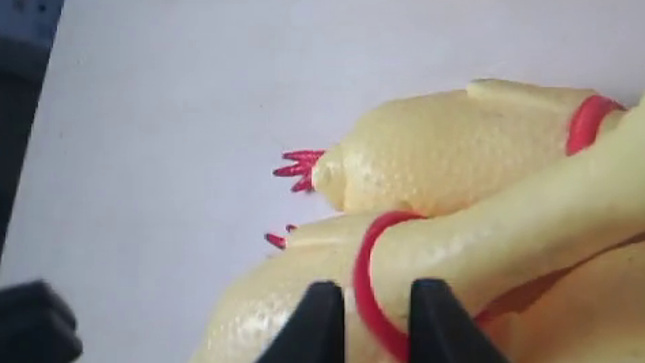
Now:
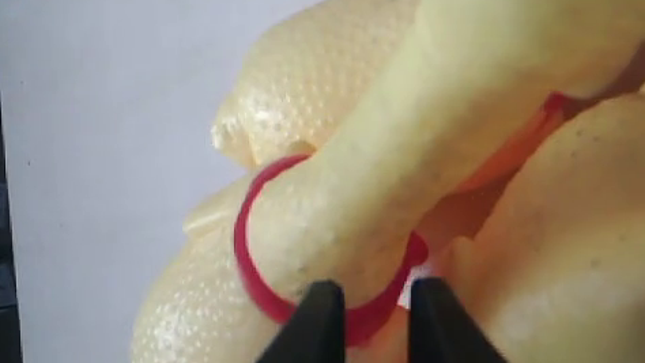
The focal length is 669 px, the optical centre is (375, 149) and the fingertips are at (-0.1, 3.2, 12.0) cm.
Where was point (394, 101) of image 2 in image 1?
[545, 200]
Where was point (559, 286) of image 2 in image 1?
out of view
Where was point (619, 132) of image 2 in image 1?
out of view
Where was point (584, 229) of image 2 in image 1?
[627, 328]
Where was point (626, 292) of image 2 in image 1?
out of view
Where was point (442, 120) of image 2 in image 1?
[580, 225]
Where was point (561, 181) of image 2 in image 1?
[610, 290]
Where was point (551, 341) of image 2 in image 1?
out of view
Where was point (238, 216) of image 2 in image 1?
[362, 246]
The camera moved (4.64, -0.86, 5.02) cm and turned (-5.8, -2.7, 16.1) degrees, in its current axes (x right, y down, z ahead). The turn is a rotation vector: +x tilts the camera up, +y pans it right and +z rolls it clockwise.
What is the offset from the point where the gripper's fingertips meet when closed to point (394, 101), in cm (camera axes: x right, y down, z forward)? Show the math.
In image 1: (545, 200)
Lens distortion: small
Without the rotation = (545, 200) rotated by (5.8, 2.7, -16.1) degrees = (577, 79)
Shift in x = 577 - 394 = 183 px
Pixels from centre = 577 - 375 = 202 px
Depth = (focal length * move right - pixels from centre * move ahead) / shift = (669 * 4.64 - 202 * 5.02) / 183 = (3104.16 - 1014.04) / 183 = 2090.12 / 183 = 11.4 cm
Right of the camera = (x - centre x) * depth / focal length = (394 - 375) * 11.4 / 669 = 0.3 cm
Down from the camera = (y - centre y) * depth / focal length = (101 - 149) * 11.4 / 669 = -0.8 cm
Offset = (right, down, depth) - fingertips = (0.3, -0.8, 11.4) - (-0.1, 3.2, 12.0) = (0.4, -4.0, -0.6) cm
Between the fingers? no
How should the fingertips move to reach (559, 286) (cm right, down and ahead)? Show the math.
In image 1: out of view, so can't triangulate
Estimated depth ~ 14.8 cm
Right of the camera = (x - centre x) * depth / focal length = (559 - 375) * 14.8 / 669 = 4.1 cm
Down from the camera = (y - centre y) * depth / focal length = (286 - 149) * 14.8 / 669 = 3.0 cm
Offset = (right, down, depth) - fingertips = (4.1, 3.0, 14.8) - (-0.1, 3.2, 12.0) = (4.2, -0.2, 2.8) cm
Between the fingers? no
